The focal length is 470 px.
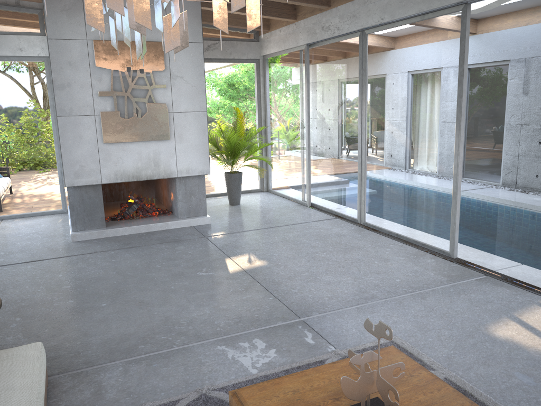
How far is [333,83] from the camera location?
23.8 ft

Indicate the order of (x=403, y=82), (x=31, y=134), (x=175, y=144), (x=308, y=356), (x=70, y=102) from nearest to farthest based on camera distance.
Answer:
1. (x=308, y=356)
2. (x=403, y=82)
3. (x=70, y=102)
4. (x=175, y=144)
5. (x=31, y=134)

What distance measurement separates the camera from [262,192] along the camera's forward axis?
9801 millimetres

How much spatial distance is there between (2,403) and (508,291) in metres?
4.13

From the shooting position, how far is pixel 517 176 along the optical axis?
9167 mm

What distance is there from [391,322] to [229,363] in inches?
55.1

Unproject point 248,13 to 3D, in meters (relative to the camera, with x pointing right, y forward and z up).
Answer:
(-0.06, 1.35, 0.55)

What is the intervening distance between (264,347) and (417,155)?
3.31 meters

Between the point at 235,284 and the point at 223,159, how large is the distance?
12.5 ft

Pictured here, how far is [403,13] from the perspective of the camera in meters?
5.46

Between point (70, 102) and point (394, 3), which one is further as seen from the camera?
point (70, 102)

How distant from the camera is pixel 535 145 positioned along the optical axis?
8749 millimetres

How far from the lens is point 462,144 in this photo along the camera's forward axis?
16.7 feet

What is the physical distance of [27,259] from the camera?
19.0ft

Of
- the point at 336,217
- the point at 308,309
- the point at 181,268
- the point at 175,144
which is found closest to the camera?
the point at 308,309

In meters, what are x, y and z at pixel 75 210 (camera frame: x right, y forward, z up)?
(-2.73, 6.57, -0.11)

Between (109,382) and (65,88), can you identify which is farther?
(65,88)

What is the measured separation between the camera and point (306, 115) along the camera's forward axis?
796cm

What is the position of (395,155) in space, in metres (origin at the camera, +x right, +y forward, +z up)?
(1.62, 6.08, 0.62)

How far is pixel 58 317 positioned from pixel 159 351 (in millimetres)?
1189

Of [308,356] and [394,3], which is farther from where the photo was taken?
[394,3]

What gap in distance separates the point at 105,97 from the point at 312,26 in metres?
3.35

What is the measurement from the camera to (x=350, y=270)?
5056mm
